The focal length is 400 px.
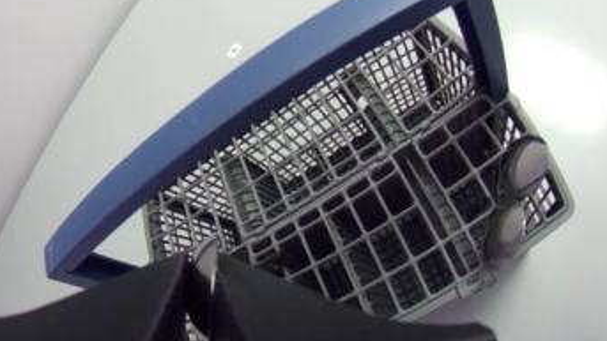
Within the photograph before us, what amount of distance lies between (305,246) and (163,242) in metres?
0.098

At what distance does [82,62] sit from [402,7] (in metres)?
0.606

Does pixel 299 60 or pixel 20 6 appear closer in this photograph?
pixel 299 60

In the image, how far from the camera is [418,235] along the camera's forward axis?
17.8 centimetres

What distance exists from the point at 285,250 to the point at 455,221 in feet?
0.277

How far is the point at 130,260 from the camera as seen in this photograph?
1.309 feet

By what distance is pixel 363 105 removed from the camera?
209 mm

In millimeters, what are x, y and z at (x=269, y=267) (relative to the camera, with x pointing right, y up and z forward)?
(-16, -50, 203)

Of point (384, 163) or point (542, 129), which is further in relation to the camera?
point (542, 129)

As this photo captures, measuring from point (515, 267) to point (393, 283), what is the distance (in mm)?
138

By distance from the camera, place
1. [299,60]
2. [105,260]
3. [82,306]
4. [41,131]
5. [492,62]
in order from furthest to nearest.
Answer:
[41,131] > [105,260] > [492,62] > [299,60] > [82,306]

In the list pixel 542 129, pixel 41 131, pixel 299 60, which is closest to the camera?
pixel 299 60

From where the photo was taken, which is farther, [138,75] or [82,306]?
[138,75]

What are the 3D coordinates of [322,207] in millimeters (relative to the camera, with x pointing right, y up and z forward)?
(10, -18, 198)

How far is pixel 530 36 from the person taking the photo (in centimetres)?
29.4

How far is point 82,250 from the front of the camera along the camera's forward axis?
5.27 inches

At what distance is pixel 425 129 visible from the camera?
0.617 ft

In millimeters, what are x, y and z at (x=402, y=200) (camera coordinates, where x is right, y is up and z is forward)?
(48, -14, 188)

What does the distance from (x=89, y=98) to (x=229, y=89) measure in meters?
0.524

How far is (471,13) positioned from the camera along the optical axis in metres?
0.119

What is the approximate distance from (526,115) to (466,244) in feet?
0.219

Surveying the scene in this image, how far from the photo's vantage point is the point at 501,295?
0.251 meters

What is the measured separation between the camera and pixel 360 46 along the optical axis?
4.28 inches
